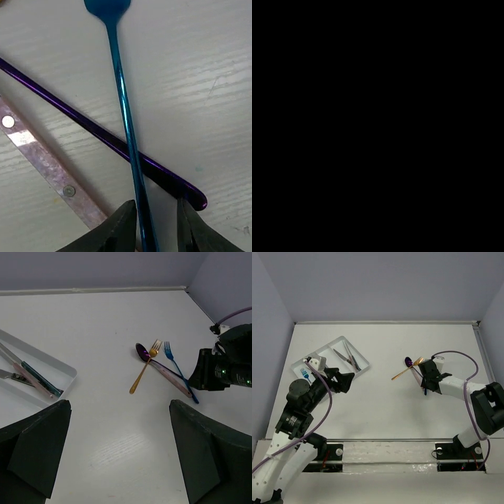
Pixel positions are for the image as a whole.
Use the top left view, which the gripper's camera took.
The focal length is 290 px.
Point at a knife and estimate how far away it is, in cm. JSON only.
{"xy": [27, 142], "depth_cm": 15.1}
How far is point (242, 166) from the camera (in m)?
0.162
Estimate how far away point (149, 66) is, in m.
0.152
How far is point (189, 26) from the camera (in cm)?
14.9
